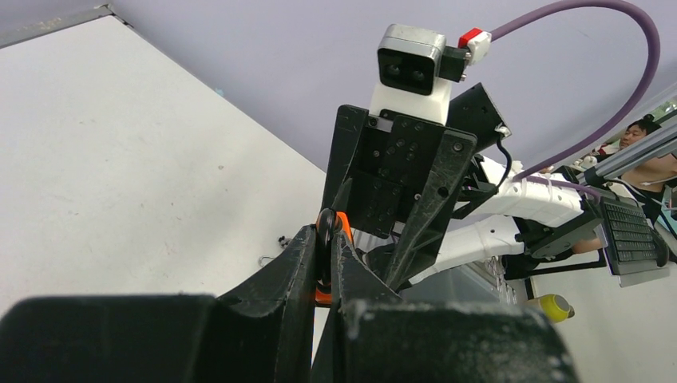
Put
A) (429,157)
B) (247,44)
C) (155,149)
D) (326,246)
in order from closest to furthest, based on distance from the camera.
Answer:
1. (326,246)
2. (429,157)
3. (155,149)
4. (247,44)

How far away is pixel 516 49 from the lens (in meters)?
0.660

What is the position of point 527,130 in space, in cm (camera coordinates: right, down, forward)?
(42.2, -14.4, 75.9)

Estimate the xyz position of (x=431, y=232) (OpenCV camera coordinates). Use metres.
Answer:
(0.068, 0.026, 0.247)

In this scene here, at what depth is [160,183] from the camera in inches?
23.23

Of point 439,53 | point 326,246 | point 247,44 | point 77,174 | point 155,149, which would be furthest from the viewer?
point 247,44

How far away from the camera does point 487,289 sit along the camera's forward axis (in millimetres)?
997

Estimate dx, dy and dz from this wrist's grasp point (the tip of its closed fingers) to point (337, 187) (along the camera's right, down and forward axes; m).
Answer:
(0.006, -0.023, 0.103)

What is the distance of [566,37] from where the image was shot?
24.79 inches

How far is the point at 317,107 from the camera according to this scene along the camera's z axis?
2.674ft

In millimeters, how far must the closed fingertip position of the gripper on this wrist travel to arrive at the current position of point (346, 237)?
21

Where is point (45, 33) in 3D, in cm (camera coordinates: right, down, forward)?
(-53.1, -29.7, 62.4)

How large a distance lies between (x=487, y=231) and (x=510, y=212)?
4.76 inches

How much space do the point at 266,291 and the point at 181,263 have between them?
51.7 centimetres

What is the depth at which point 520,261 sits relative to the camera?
1.622m

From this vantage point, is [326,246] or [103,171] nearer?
[326,246]

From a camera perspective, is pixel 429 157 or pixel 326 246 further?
pixel 429 157

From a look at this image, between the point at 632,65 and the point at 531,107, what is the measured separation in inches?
6.91

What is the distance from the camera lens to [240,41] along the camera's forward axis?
2.480ft

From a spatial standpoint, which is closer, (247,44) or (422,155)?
(422,155)

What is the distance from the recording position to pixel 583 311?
2321mm

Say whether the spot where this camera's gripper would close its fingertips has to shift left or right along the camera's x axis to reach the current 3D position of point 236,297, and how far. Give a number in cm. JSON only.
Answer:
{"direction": "left", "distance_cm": 1.7}

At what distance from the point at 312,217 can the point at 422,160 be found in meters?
0.520

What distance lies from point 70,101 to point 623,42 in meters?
0.975

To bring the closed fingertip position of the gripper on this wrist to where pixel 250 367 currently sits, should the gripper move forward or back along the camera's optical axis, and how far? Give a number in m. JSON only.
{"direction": "back", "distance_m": 0.098}

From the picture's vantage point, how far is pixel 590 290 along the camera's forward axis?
2368mm

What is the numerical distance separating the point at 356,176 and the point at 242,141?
54.6 centimetres
